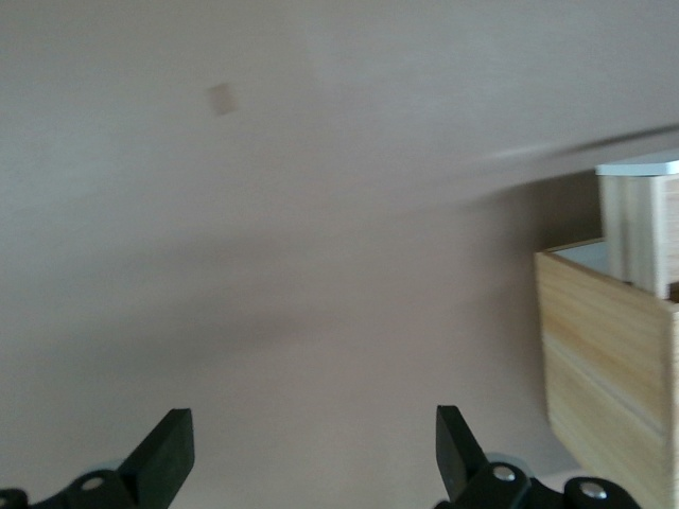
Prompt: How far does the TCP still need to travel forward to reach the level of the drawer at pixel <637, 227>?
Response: around 19.0 centimeters

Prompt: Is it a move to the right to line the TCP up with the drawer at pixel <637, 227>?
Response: yes

